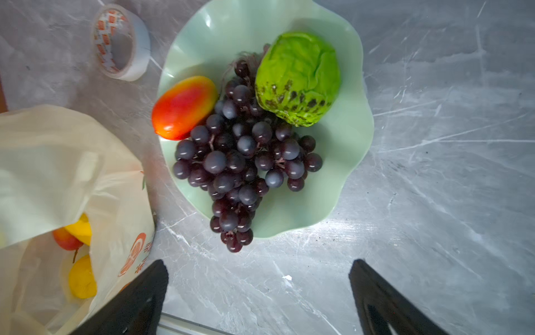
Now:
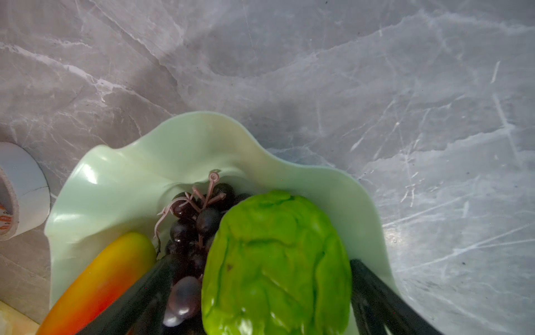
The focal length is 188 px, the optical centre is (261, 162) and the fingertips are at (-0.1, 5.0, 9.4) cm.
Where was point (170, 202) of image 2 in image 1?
[235, 60]
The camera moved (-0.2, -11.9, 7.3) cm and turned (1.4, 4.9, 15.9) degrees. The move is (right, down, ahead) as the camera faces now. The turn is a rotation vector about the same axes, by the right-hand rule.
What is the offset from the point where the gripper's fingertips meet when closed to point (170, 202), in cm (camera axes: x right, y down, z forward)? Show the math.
Same point in image 1: (235, 60)
Lens distortion: small, but non-square pixels can throw off triangulation
Depth ≈ 13.5 cm
Right of the camera ≈ -6.5 cm
Down from the camera ≈ 2.7 cm
From the fingertips = (right, down, depth) − fingertips = (-6.5, 2.7, 13.5) − (-0.1, 5.0, 9.4) = (-6.4, -2.3, 4.1) cm
Between the fingers? no
